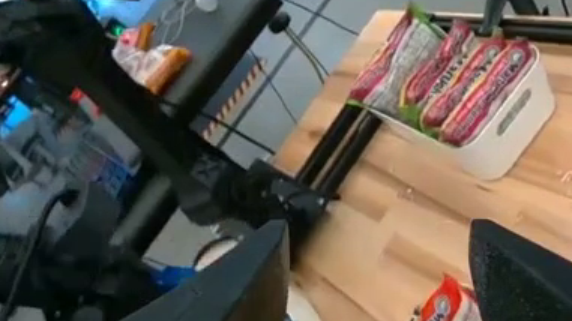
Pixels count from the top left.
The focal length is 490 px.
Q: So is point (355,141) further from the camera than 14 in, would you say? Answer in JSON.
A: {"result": true}
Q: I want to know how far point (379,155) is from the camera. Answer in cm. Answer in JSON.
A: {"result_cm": 66.8}
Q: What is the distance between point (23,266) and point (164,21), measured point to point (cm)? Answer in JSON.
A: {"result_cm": 84.8}
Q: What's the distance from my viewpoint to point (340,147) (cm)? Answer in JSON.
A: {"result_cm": 72.1}
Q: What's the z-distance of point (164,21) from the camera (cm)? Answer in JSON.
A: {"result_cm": 115.0}
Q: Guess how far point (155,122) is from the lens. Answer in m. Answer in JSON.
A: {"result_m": 0.579}
